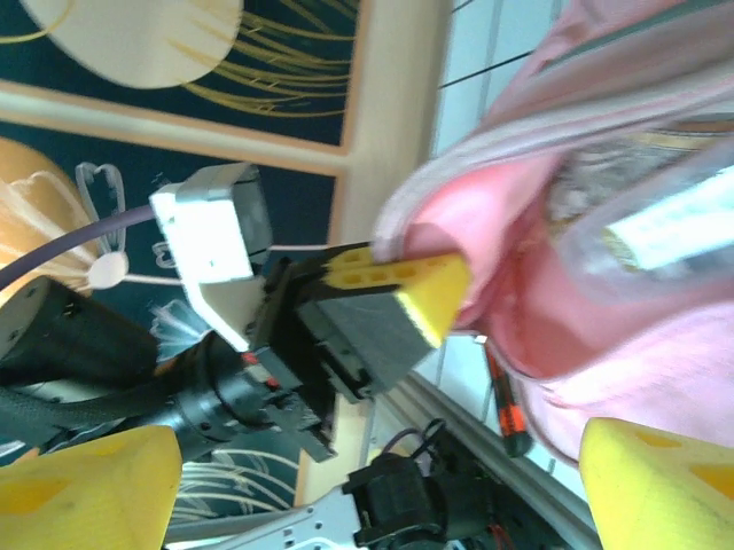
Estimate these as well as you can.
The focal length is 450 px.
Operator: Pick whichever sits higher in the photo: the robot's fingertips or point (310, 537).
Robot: the robot's fingertips
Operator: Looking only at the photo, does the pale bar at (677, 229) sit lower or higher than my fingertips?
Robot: higher
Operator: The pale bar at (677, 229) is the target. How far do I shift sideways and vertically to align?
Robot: right by 112 millimetres and up by 15 millimetres
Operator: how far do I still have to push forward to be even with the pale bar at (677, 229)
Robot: approximately 88 millimetres
